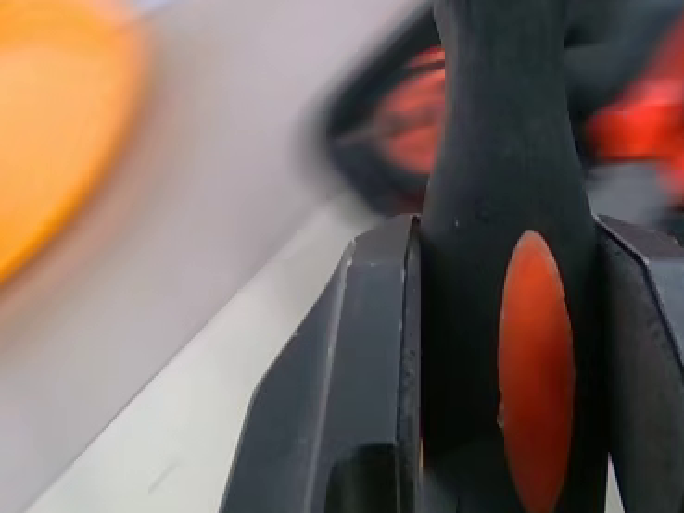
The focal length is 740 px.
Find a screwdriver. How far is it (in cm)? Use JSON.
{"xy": [512, 432], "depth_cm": 7.6}
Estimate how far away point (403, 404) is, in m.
0.06
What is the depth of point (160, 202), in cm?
28.4
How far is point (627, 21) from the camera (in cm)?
24.0
